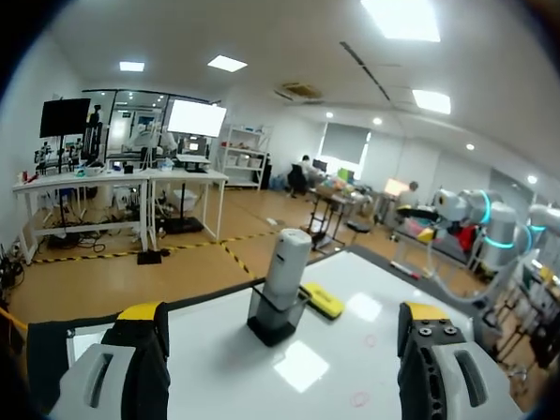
The scene depth at the probe at column 289, row 259 is 26 cm.
Seen from the camera, the surface at column 246, row 97 lies at a depth of 437 cm.
Of the surface at column 264, row 140 and the surface at column 139, row 315, the one sitting further away is the surface at column 264, row 140.
The surface at column 326, row 74 sits 270 cm from the camera.
Looking through the camera, the surface at column 265, row 233 is about 267 cm away.
From the camera's viewpoint, the closer of the surface at column 268, row 104 and the surface at column 337, row 62 is the surface at column 337, row 62.
